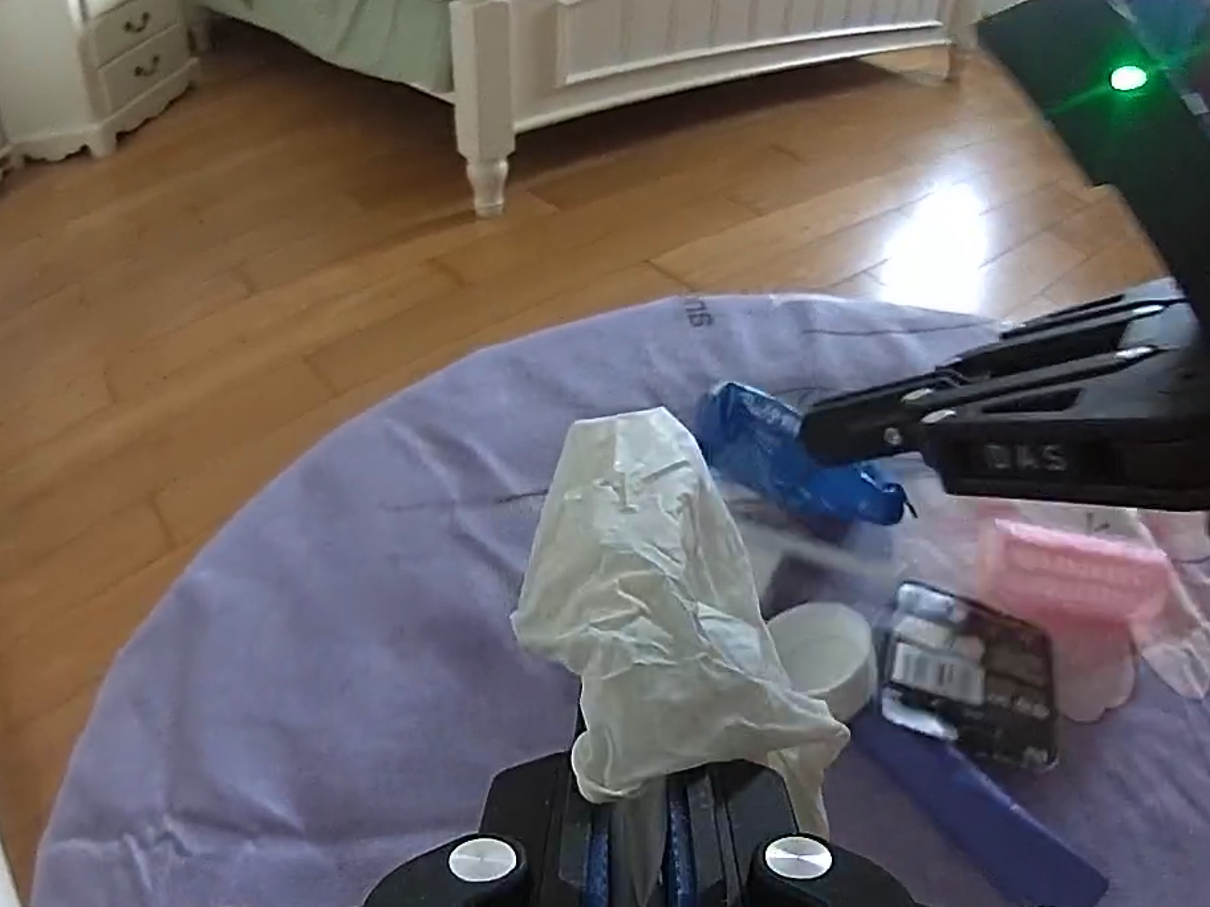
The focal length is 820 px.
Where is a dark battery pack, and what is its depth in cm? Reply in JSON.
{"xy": [977, 671], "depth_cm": 23.9}
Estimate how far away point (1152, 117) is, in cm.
11.1
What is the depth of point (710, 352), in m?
0.33
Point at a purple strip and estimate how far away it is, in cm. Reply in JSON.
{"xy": [977, 797], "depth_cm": 20.2}
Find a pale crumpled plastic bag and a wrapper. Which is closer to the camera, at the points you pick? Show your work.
Pale crumpled plastic bag: at (665, 618), depth ≈ 11.8 cm
Wrapper: at (771, 446), depth ≈ 25.7 cm
Compare the depths: 11.8 < 25.7
Closer to the camera: pale crumpled plastic bag
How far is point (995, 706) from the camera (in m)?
0.23
